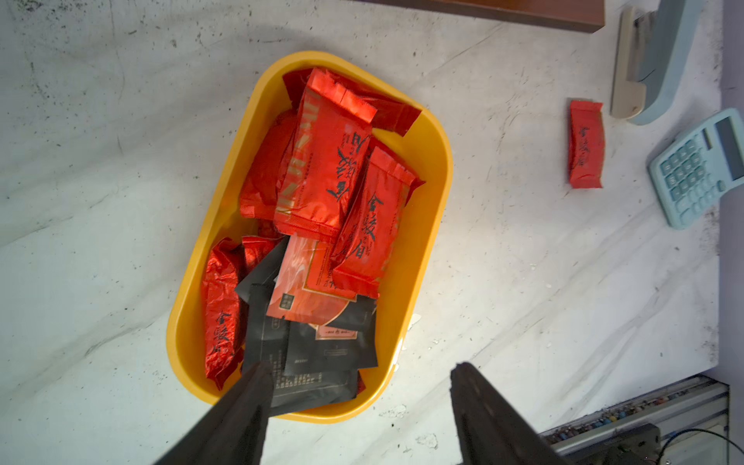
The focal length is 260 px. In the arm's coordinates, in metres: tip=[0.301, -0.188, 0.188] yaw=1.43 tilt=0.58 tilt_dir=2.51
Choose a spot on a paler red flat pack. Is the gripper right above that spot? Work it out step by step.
Paler red flat pack: pixel (307, 281)
Where the gripper would land: (324, 306)
Gap right in the picture ≈ -0.013 m
Gap up in the picture ≈ 0.018 m
Picture right, in the arm's axes = (cos(yaw), sin(yaw)) = (cos(1.43), sin(1.43)) = (0.140, 0.990)
Picture up, in the arm's axes = (-sin(yaw), cos(yaw)) = (-0.990, 0.140)
Move = gap right × picture right + gap up × picture up = -0.013 × (0.140, 0.990) + 0.018 × (-0.990, 0.140) = (-0.020, -0.010) m
Goal = tip + move = (0.301, -0.188) + (-0.020, -0.010) = (0.281, -0.198) m
Length of the move = √((-0.020)² + (-0.010)²) = 0.022 m
Lined up (within 0.02 m)? 0.022 ≥ 0.02, so no
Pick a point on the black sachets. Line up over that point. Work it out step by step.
Black sachets: pixel (322, 353)
Where the gripper would land: (324, 306)
Gap right in the picture ≈ -0.001 m
Gap up in the picture ≈ -0.034 m
Picture right, in the arm's axes = (cos(yaw), sin(yaw)) = (cos(1.43), sin(1.43)) = (0.140, 0.990)
Picture up, in the arm's axes = (-sin(yaw), cos(yaw)) = (-0.990, 0.140)
Move = gap right × picture right + gap up × picture up = -0.001 × (0.140, 0.990) + (-0.034) × (-0.990, 0.140) = (0.034, -0.006) m
Goal = tip + move = (0.301, -0.188) + (0.034, -0.006) = (0.335, -0.194) m
Length of the move = √(0.034² + (-0.006)²) = 0.035 m
Already lined up (within 0.02 m)? 0.035 ≥ 0.02, so no
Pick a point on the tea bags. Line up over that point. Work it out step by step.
Tea bags: pixel (334, 169)
Where the gripper would land: (324, 306)
Gap right in the picture ≈ 0.005 m
Gap up in the picture ≈ 0.094 m
Picture right, in the arm's axes = (cos(yaw), sin(yaw)) = (cos(1.43), sin(1.43)) = (0.140, 0.990)
Picture up, in the arm's axes = (-sin(yaw), cos(yaw)) = (-0.990, 0.140)
Move = gap right × picture right + gap up × picture up = 0.005 × (0.140, 0.990) + 0.094 × (-0.990, 0.140) = (-0.092, 0.018) m
Goal = tip + move = (0.301, -0.188) + (-0.092, 0.018) = (0.209, -0.170) m
Length of the move = √((-0.092)² + 0.018²) = 0.094 m
Already lined up (within 0.02 m)? 0.094 ≥ 0.02, so no
